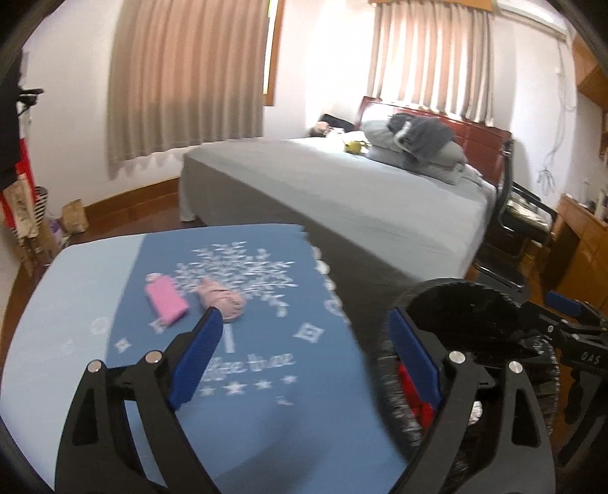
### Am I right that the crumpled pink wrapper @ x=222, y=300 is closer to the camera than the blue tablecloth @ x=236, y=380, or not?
no

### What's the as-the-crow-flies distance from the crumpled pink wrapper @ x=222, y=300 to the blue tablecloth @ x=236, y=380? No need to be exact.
9 cm or so.

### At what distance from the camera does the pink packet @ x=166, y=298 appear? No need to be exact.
Its depth is about 25 cm.

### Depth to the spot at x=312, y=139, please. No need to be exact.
I'd say 197 cm.

